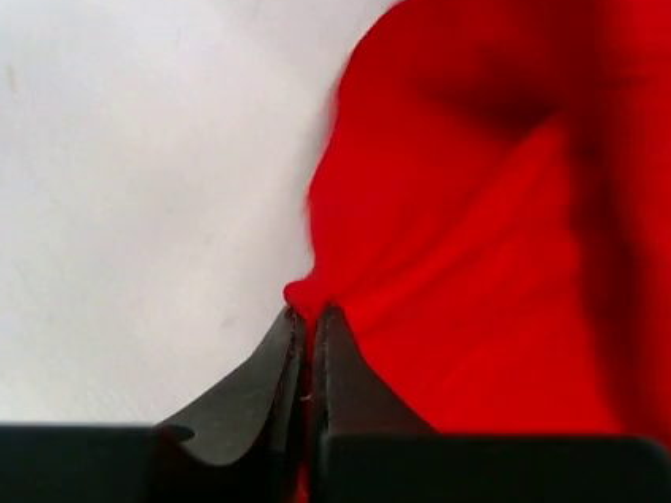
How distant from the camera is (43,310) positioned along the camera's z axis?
349 millimetres

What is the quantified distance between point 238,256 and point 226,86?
0.105 m

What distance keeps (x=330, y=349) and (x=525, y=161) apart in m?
0.270

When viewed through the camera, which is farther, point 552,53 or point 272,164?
point 272,164

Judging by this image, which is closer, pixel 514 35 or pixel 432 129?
pixel 514 35

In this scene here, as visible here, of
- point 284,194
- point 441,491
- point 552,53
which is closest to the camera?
point 441,491

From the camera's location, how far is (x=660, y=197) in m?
0.329

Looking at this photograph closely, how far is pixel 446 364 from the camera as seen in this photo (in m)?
0.333

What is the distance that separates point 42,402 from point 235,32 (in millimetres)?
242

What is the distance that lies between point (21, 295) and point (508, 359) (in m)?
0.274

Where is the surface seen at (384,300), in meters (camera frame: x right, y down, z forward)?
(0.026, 0.026, 0.333)

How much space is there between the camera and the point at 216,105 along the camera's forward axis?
1.222 feet

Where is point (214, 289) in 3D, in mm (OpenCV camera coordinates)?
(-67, 21, 349)

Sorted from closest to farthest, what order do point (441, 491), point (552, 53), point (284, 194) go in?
point (441, 491)
point (552, 53)
point (284, 194)

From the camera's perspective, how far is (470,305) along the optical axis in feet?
1.113

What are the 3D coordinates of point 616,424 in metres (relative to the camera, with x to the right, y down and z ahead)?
(0.149, 0.091, 0.325)

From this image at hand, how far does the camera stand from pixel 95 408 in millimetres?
337

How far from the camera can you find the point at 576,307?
1.118ft

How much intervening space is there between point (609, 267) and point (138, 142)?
0.916ft

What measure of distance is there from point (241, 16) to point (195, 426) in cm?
35.1

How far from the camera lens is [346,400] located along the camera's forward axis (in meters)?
0.088

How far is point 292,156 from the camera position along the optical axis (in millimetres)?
364

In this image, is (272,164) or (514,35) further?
(272,164)
